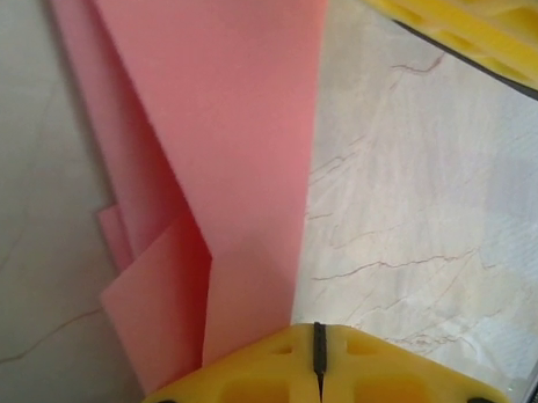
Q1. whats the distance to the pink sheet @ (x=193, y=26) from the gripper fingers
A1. 6.6 centimeters away.

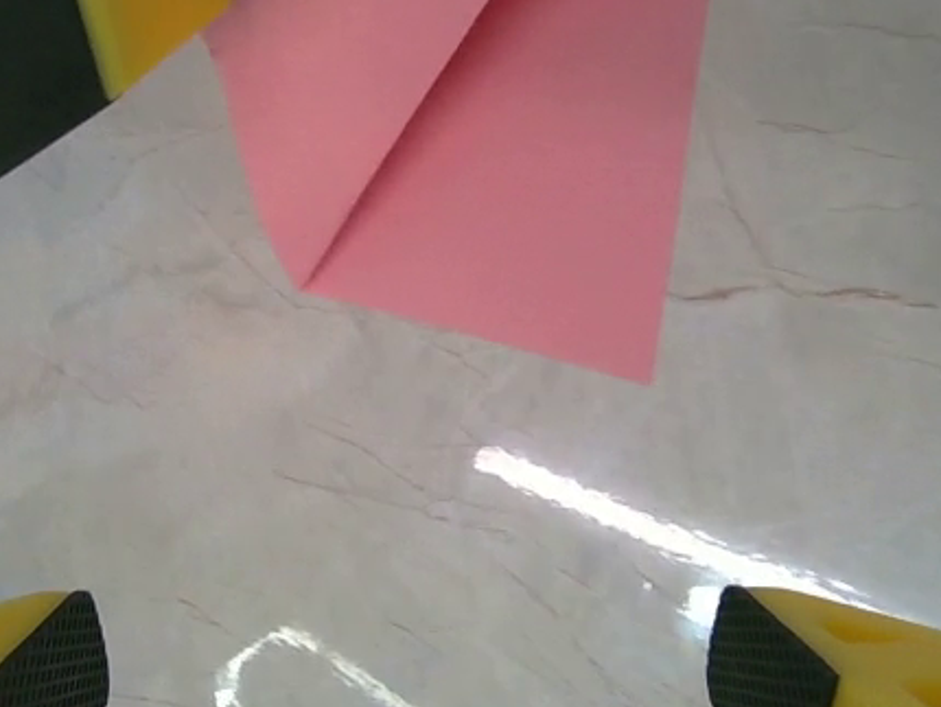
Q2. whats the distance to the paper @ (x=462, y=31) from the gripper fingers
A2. 12.8 centimeters away.

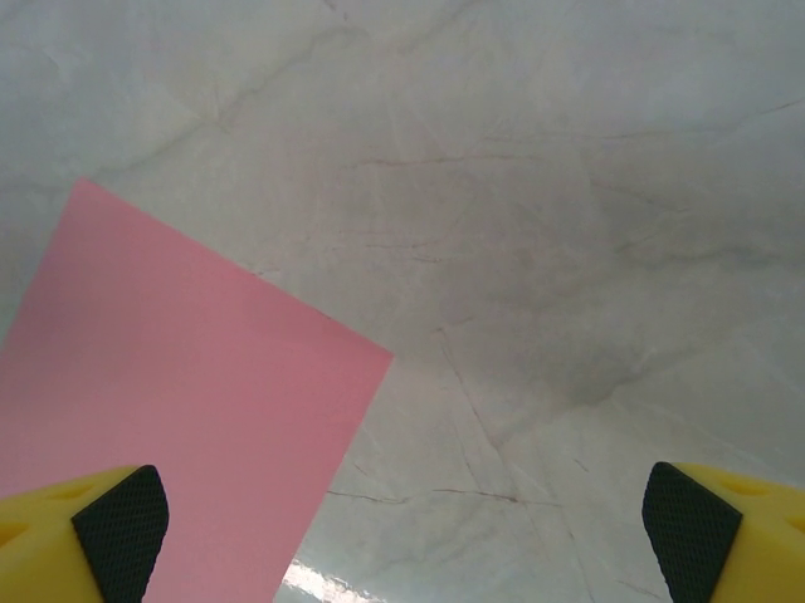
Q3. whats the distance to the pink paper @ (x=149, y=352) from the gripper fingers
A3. 16.2 centimeters away.

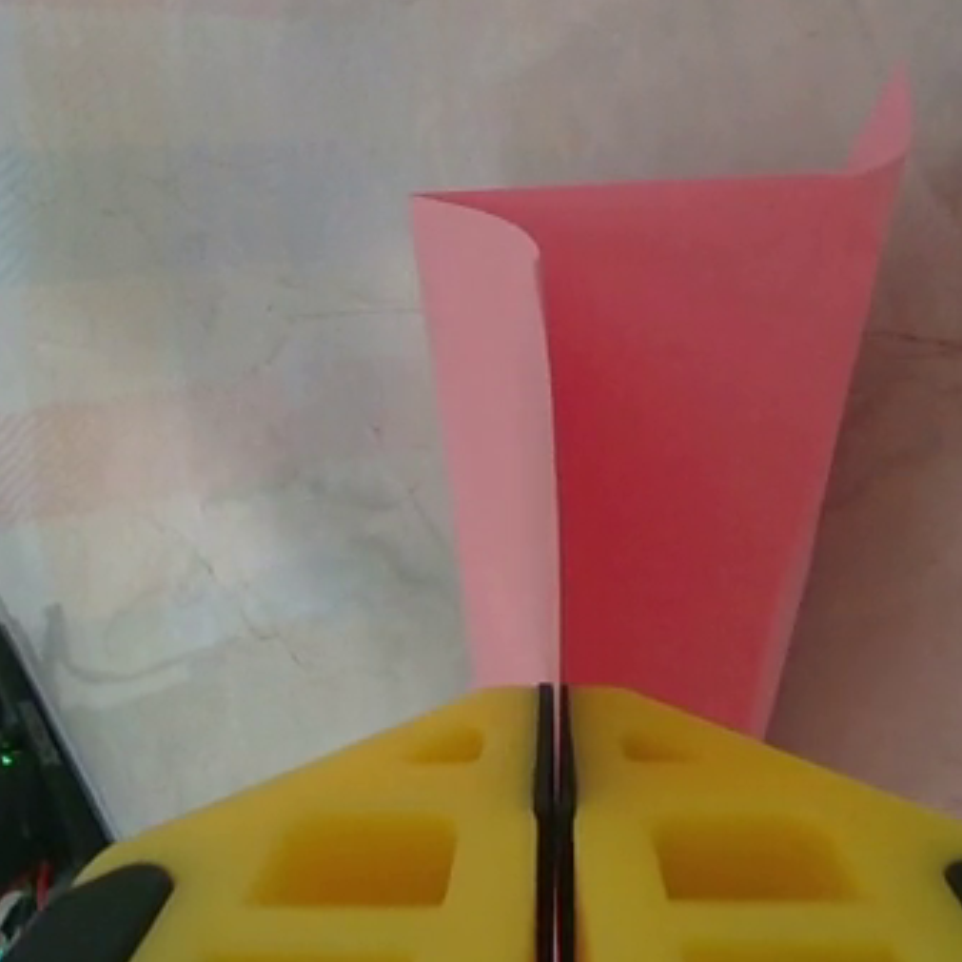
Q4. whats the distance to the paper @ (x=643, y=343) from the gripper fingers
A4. 5.0 centimeters away.

